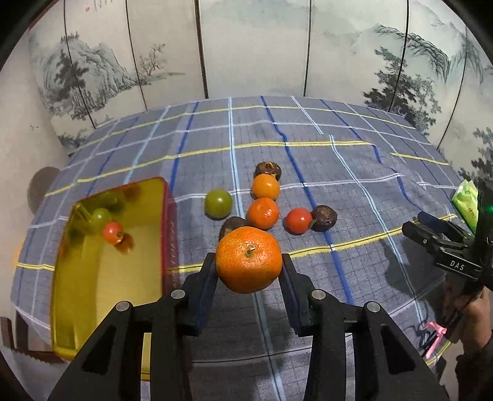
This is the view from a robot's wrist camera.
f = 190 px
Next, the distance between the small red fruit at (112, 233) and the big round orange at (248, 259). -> about 213 millimetres
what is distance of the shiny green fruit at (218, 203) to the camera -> about 227 millimetres
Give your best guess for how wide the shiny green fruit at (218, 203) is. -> about 37 millimetres
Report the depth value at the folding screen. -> about 616 millimetres
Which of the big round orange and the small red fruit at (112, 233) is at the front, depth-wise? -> the big round orange
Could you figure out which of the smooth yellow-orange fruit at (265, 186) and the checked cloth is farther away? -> the checked cloth
